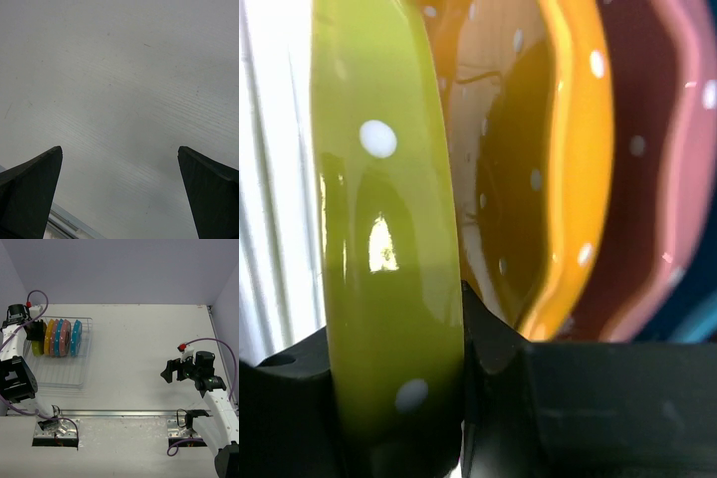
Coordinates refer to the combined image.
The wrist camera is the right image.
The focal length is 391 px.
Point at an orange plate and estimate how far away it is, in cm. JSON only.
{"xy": [571, 169], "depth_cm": 9.1}
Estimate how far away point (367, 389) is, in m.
0.07
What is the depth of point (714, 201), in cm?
9.9
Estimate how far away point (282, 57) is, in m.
0.25
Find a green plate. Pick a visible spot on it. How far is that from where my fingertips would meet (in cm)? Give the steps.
Where the fingertips would meet: pixel (423, 287), depth ≈ 14.9 cm
Green plate: pixel (380, 199), depth ≈ 6.5 cm
Ahead = object depth − fingertip depth = 6.5 − 14.9 = -8.4 cm
Right of the fingertips ≈ -0.4 cm
Down from the fingertips ≈ -2.4 cm
Distance = √(ahead² + right² + down²) = √((-8.4)² + (-0.4)² + (-2.4)²) = 8.7 cm
